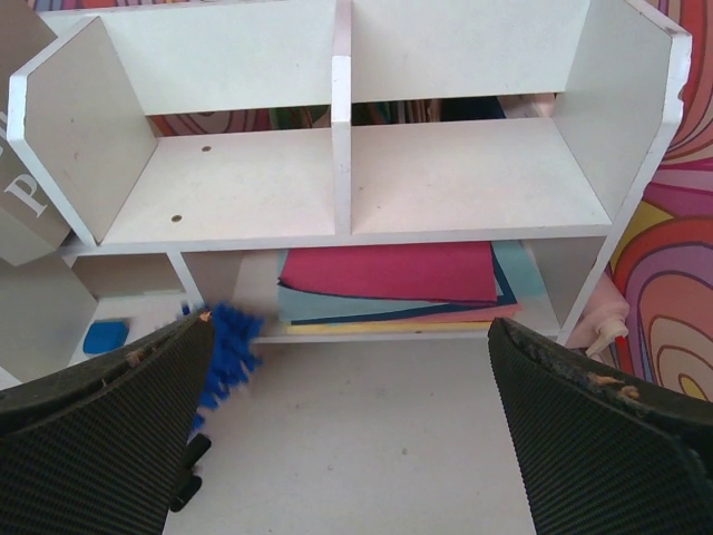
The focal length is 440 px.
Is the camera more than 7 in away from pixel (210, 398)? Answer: Yes
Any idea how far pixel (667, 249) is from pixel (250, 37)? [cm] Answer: 42.4 cm or so.
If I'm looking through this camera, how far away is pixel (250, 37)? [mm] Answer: Roughly 339 mm.
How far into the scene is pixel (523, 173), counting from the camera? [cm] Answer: Estimated at 34.6 cm.
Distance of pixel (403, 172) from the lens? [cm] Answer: It's about 35.5 cm away.
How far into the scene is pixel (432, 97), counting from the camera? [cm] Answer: Estimated at 37.4 cm.
